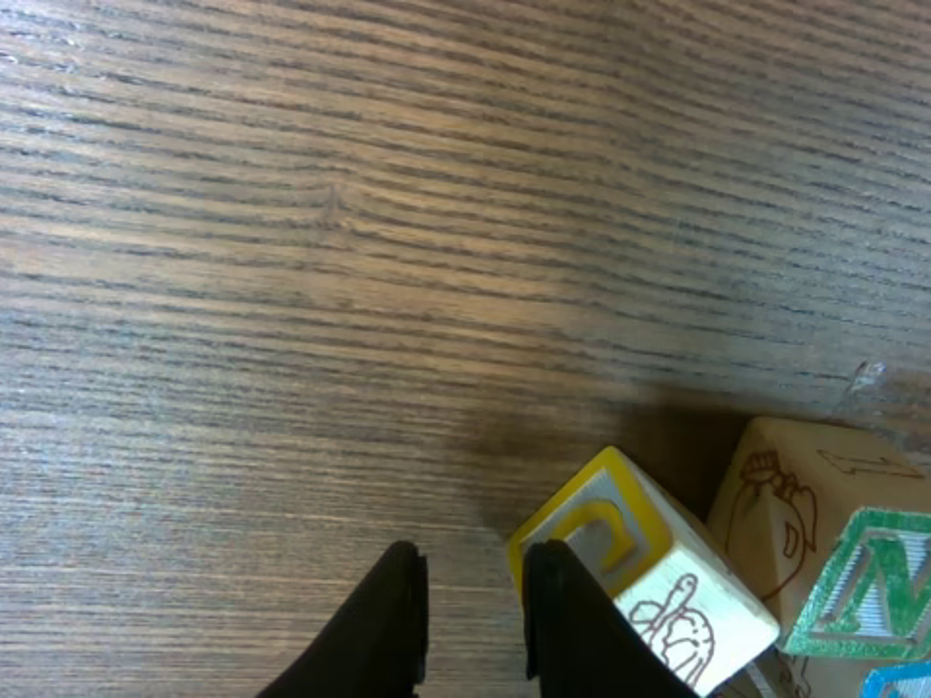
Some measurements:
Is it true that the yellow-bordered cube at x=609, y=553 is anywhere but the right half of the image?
No
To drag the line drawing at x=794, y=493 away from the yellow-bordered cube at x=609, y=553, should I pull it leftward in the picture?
No
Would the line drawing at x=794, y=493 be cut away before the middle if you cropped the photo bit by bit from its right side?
Yes
